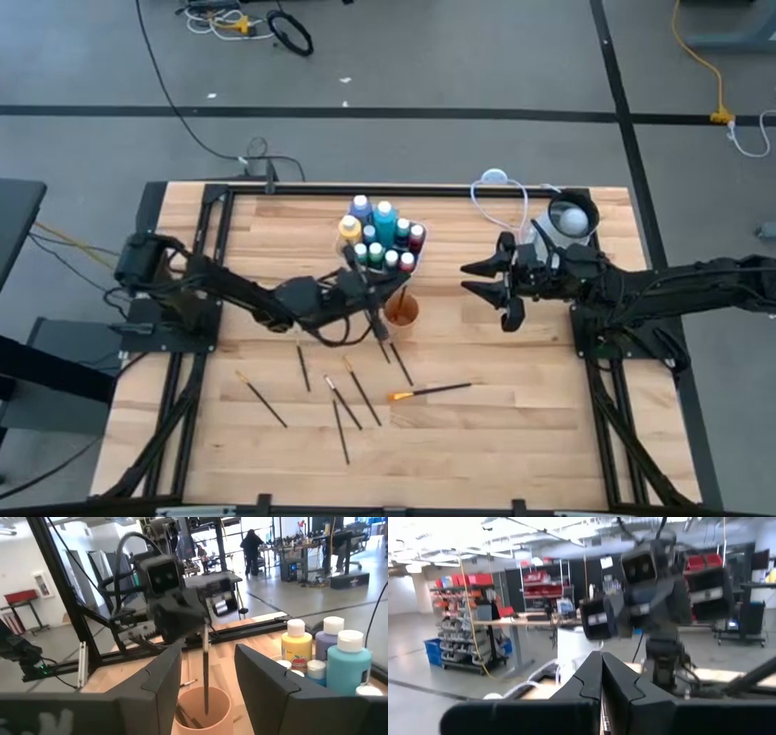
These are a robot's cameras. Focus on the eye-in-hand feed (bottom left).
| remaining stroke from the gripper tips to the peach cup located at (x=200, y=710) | 134 mm. |
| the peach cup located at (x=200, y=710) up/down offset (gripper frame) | 163 mm down. |
